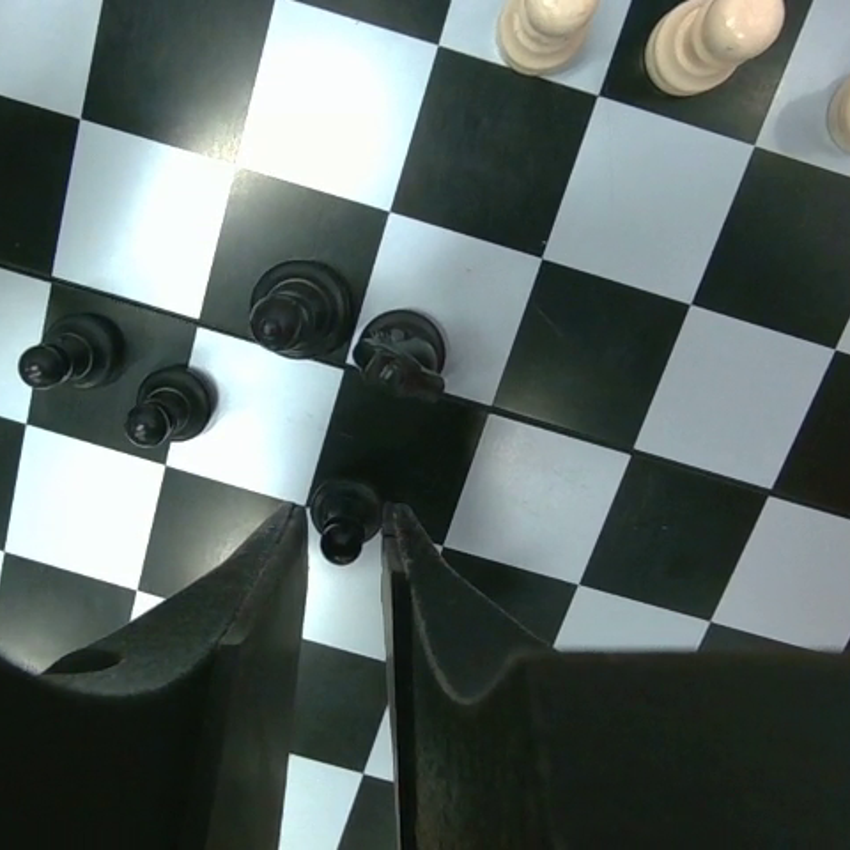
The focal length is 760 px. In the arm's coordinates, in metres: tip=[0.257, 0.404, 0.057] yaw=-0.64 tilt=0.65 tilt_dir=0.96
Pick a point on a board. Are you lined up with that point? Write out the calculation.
Board: pixel (769, 447)
Where the gripper would land, going straight down: (343, 519)
Gap right in the picture ≈ 0.088 m
Gap up in the picture ≈ 0.011 m
Picture right, in the arm's axes = (cos(yaw), sin(yaw)) = (cos(-0.64), sin(-0.64)) = (0.802, -0.597)
Picture up, in the arm's axes = (-sin(yaw), cos(yaw)) = (0.597, 0.802)
Move = gap right * picture right + gap up * picture up = 0.088 * (0.802, -0.597) + 0.011 * (0.597, 0.802) = (0.077, -0.044) m
New position = tip + move = (0.257, 0.404) + (0.077, -0.044) = (0.334, 0.360) m
Length of the move = sqrt(0.077^2 + (-0.044)^2) = 0.089 m
Lined up (within 0.02 m)? 0.089 >= 0.02, so no
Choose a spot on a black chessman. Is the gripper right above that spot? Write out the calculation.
Black chessman: pixel (300, 296)
Where the gripper would land, going straight down: (343, 519)
Gap right in the picture ≈ -0.008 m
Gap up in the picture ≈ 0.043 m
Picture right, in the arm's axes = (cos(yaw), sin(yaw)) = (cos(-0.64), sin(-0.64)) = (0.802, -0.597)
Picture up, in the arm's axes = (-sin(yaw), cos(yaw)) = (0.597, 0.802)
Move = gap right * picture right + gap up * picture up = -0.008 * (0.802, -0.597) + 0.043 * (0.597, 0.802) = (0.019, 0.039) m
New position = tip + move = (0.257, 0.404) + (0.019, 0.039) = (0.276, 0.443) m
Length of the move = sqrt(0.019^2 + 0.039^2) = 0.043 m
Lined up (within 0.02 m)? 0.043 >= 0.02, so no
